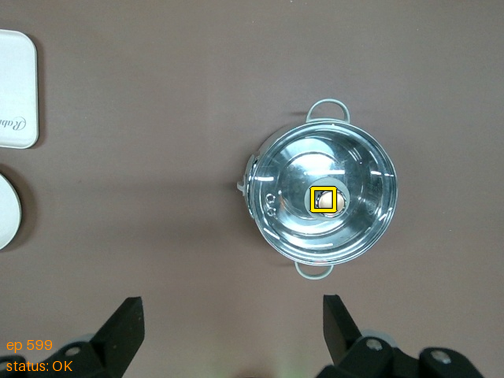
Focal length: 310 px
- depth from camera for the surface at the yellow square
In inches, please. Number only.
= 17.8
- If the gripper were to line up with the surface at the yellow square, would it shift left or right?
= right
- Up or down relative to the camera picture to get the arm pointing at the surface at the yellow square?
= up
